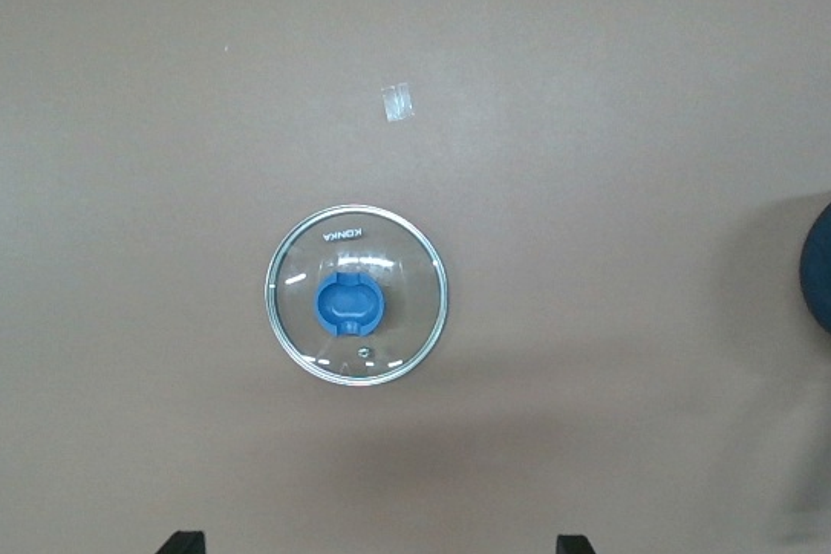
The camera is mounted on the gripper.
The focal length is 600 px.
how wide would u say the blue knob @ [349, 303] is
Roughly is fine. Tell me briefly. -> Somewhere near 59 mm.
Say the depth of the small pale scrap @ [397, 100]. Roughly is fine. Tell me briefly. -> Roughly 532 mm from the viewpoint.
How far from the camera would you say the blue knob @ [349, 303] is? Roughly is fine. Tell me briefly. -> Close to 514 mm.
